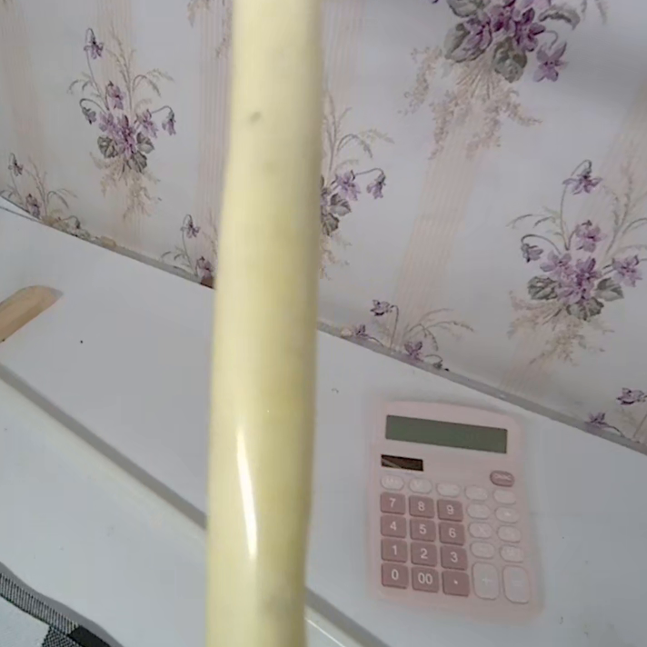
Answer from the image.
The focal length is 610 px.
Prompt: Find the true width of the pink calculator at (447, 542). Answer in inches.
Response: 4.7 inches

